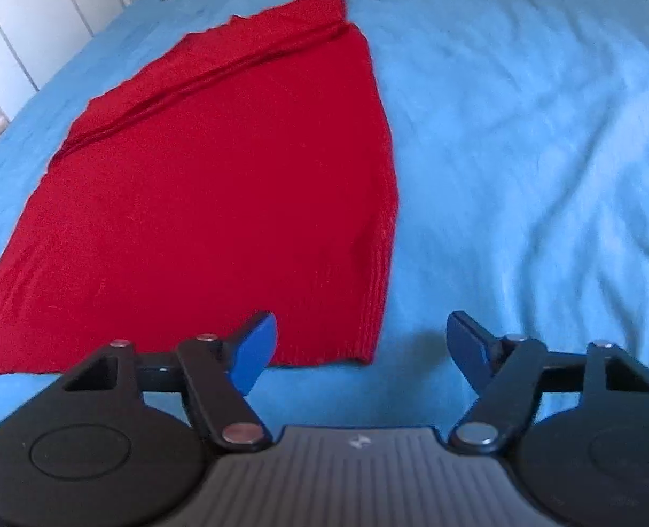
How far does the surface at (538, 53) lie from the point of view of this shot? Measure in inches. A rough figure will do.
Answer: 11 inches
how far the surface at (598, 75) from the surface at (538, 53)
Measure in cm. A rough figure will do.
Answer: 6 centimetres
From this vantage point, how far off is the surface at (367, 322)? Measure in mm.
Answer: 186 millimetres
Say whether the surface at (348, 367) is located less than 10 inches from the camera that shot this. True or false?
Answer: true
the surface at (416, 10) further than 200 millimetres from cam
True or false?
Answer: true
